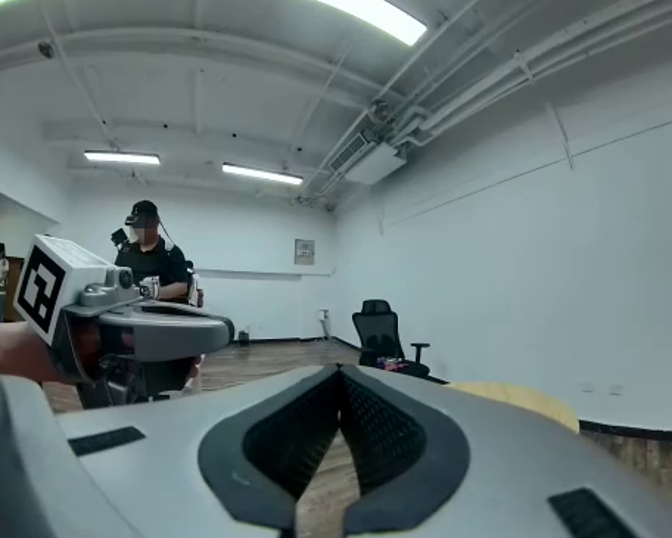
> Estimate depth: point (333, 353). (Unit: meters)
around 3.88 m
> Who is nearer to the camera, point (205, 121) or point (414, 65)?
point (414, 65)
> Say how far point (333, 353) is from point (205, 121). (Unit: meters)
around 4.26 m
> Compare point (162, 345) with point (298, 345): which one is closer to the camera?
point (162, 345)
